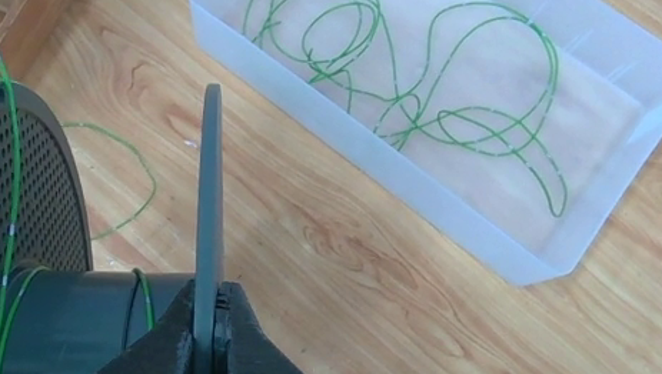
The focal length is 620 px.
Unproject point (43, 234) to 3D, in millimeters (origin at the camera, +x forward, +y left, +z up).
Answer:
(191, 95, -16)

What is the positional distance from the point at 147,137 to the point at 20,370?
0.937ft

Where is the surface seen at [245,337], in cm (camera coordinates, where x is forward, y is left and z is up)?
(10.3, 1.5, -2.6)

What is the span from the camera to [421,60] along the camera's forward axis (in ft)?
1.516

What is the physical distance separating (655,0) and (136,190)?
1.351ft

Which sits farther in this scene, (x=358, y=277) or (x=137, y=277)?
(x=358, y=277)

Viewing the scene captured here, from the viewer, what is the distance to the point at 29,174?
0.593 ft

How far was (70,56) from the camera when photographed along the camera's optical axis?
430mm

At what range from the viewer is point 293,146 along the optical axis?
1.421 ft

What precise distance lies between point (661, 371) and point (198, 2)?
386 mm

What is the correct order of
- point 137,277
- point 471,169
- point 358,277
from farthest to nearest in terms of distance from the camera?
point 471,169 → point 358,277 → point 137,277

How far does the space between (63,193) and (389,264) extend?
253mm

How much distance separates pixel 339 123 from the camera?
39.6 cm

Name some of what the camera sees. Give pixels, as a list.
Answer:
- clear plastic bin [555,263]

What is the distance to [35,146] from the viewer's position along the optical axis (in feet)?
0.609

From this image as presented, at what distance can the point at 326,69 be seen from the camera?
17.41 inches

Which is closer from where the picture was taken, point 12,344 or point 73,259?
point 12,344

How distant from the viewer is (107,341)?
15.9cm
